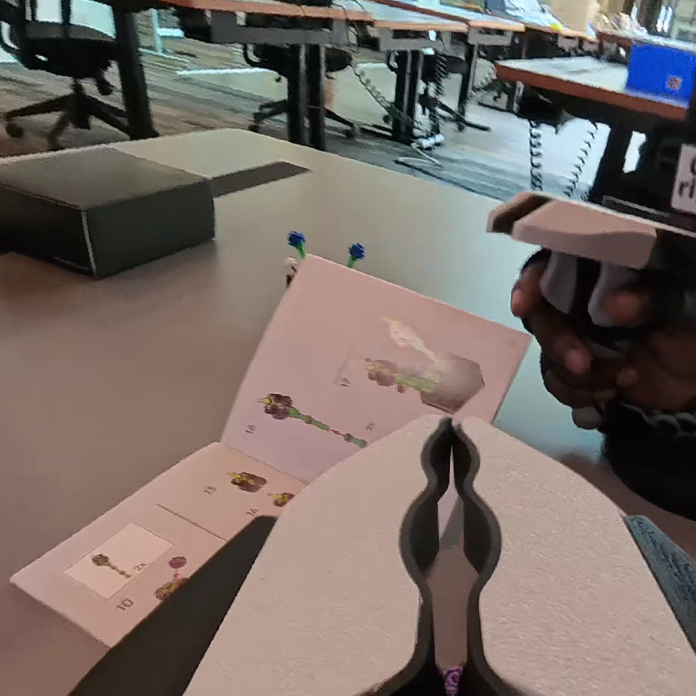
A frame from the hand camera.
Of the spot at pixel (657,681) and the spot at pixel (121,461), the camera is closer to the spot at pixel (657,681).
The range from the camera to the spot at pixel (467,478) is 101 millimetres.
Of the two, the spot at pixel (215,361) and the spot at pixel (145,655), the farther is the spot at pixel (215,361).
